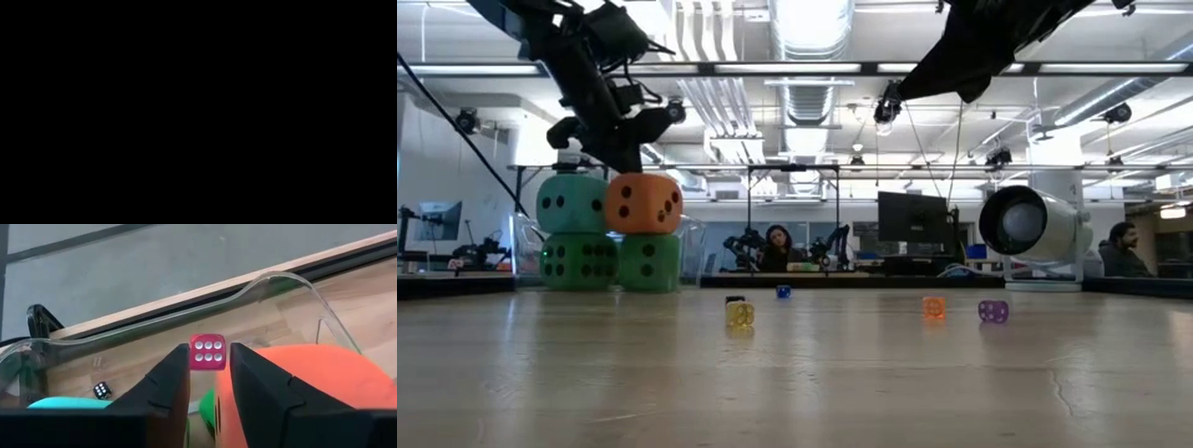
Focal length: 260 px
1. Which ways, and how much each, should the gripper shift so its fingertips land on the small pink die at pixel (207, 351)? A rough figure will do. Write numbers in words.
left by two millimetres; up by three millimetres; back by five millimetres
